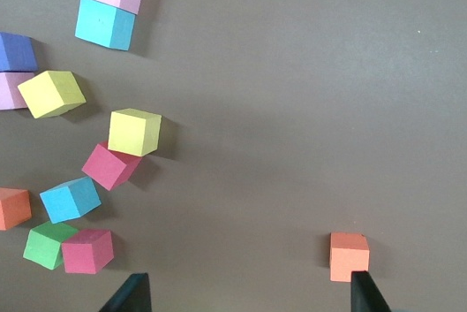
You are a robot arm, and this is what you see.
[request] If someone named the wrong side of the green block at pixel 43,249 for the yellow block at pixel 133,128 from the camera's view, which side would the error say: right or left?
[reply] Left
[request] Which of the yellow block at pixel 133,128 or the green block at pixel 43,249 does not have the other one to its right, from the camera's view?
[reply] The yellow block
